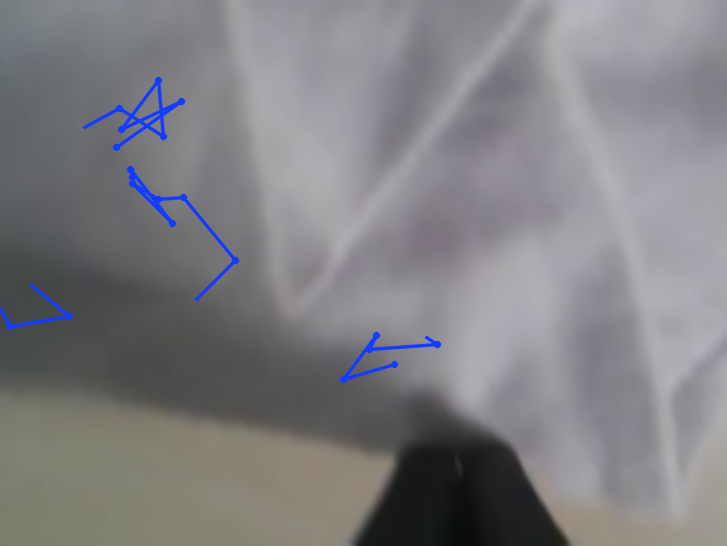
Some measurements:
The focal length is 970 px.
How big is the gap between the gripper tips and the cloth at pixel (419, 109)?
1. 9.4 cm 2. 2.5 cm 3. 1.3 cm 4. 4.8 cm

4. 4.8 cm

